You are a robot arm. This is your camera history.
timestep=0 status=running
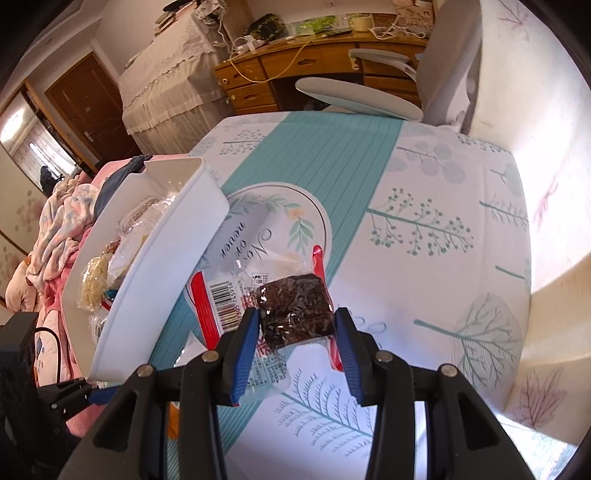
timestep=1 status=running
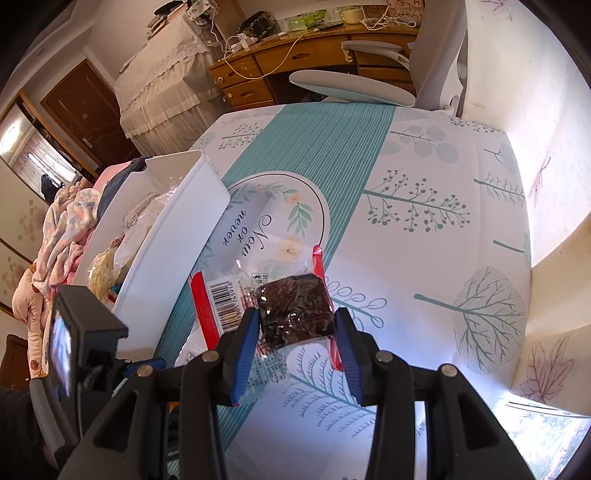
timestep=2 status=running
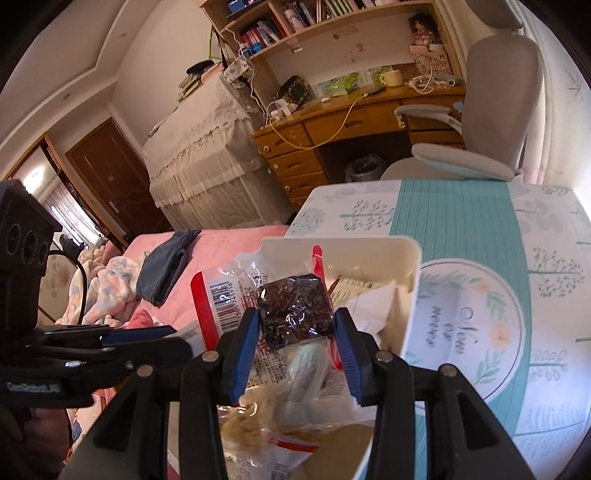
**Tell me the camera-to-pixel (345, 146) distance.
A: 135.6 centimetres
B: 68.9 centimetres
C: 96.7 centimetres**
A

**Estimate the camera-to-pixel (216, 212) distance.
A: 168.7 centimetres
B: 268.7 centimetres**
A

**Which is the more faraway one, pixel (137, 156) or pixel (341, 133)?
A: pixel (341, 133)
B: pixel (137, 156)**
B

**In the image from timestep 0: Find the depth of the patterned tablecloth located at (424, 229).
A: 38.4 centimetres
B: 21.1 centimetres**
B

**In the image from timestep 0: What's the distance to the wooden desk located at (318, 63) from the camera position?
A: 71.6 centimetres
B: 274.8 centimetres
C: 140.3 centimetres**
A

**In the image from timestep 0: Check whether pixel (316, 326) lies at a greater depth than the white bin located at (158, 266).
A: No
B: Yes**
A

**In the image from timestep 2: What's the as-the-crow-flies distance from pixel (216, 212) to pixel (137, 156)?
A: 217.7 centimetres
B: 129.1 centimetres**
A

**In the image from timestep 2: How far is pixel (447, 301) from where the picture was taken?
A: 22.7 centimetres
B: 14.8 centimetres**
A

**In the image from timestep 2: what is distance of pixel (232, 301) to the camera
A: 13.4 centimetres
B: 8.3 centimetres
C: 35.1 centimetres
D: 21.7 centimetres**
A

